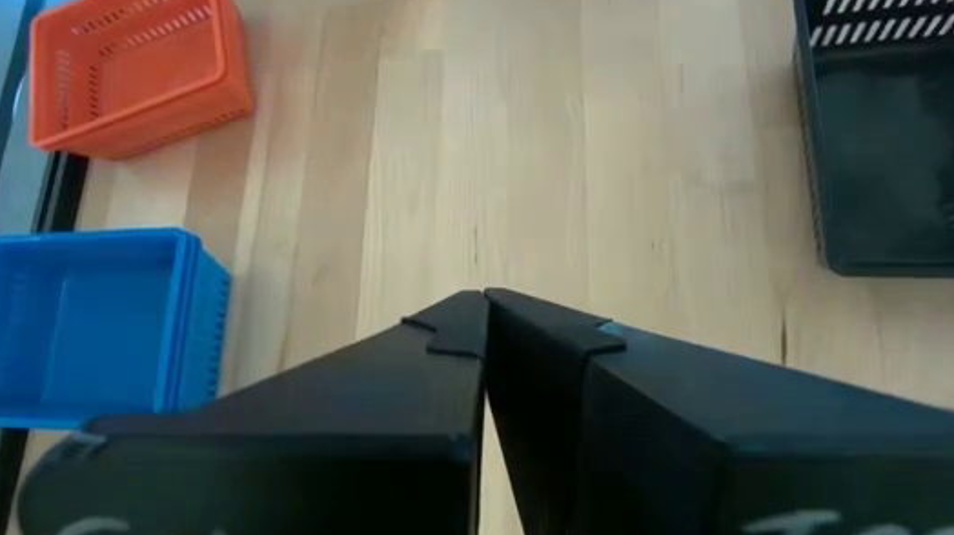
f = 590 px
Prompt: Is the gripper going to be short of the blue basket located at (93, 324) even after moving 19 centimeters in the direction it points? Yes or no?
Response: Yes.

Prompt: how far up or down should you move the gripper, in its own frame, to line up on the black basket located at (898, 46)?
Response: Up: 3.6 centimeters.

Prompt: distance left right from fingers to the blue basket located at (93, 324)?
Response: Left: 23.7 centimeters.

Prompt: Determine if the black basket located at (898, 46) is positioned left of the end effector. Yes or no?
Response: No.

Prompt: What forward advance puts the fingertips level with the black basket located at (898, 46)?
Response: About 25.4 centimeters.

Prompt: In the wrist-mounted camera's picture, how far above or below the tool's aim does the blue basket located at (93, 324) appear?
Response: Down: 14.8 centimeters.

